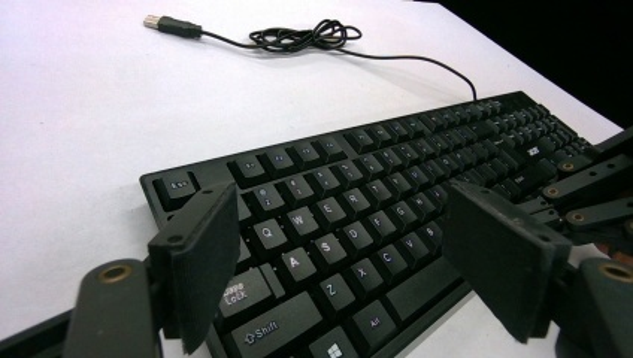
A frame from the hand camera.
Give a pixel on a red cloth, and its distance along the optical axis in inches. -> Red cloth not visible
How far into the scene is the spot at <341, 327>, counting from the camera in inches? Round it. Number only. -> 5
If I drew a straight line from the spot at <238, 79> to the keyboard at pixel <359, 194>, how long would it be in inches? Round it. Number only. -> 6
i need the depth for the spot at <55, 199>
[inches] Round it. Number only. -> 6
